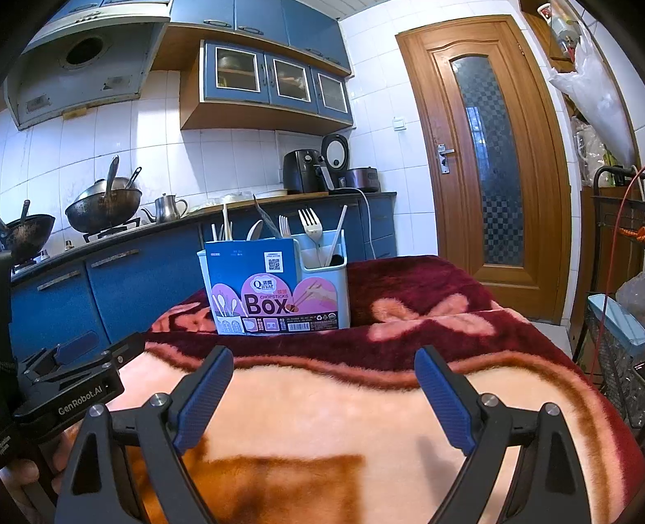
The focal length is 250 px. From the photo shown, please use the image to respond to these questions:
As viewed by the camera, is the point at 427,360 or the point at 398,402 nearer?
the point at 427,360

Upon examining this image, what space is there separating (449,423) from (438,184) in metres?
1.51

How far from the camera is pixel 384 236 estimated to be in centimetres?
151.2

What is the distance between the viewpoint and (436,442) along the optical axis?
0.361 ft

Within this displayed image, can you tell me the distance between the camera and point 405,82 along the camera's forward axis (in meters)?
1.26

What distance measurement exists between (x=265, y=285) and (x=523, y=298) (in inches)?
58.76

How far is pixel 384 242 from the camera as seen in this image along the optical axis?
1517 millimetres

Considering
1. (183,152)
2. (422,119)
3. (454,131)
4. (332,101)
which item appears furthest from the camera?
(332,101)

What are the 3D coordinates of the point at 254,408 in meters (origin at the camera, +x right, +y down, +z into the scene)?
(-0.054, 0.115, 0.168)

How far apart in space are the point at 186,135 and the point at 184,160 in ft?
0.50

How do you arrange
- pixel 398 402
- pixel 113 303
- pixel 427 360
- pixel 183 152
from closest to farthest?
pixel 427 360 → pixel 398 402 → pixel 113 303 → pixel 183 152

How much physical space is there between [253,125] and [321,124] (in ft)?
1.49

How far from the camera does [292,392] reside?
0.19m

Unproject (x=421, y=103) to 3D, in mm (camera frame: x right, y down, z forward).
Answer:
(600, -984, 1228)

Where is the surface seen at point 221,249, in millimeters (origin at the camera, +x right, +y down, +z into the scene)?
(-120, -16, 284)

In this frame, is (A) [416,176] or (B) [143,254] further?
(A) [416,176]

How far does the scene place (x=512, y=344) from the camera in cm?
18.0

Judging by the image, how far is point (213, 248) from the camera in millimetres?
287

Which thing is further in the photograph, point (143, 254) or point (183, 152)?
point (183, 152)

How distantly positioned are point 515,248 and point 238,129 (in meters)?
1.74

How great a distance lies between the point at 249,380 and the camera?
0.21m

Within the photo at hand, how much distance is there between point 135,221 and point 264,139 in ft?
3.18

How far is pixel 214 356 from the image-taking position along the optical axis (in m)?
0.10
